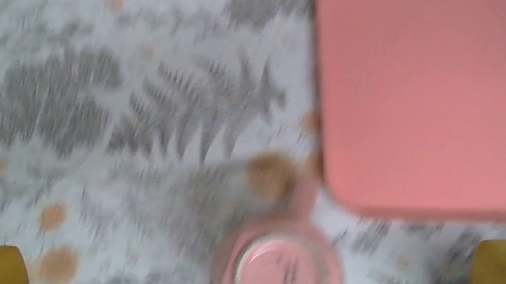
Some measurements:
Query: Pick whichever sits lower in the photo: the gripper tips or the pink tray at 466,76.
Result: the gripper tips
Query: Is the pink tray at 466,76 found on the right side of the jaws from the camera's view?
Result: yep
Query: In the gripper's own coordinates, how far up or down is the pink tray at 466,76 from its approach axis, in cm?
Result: down by 8.0 centimetres
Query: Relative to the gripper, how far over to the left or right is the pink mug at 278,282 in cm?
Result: right by 1.7 centimetres
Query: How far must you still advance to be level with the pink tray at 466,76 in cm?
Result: 29.2 centimetres
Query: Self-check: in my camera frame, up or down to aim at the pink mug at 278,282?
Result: down
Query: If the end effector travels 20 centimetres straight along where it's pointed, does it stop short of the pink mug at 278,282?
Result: nope
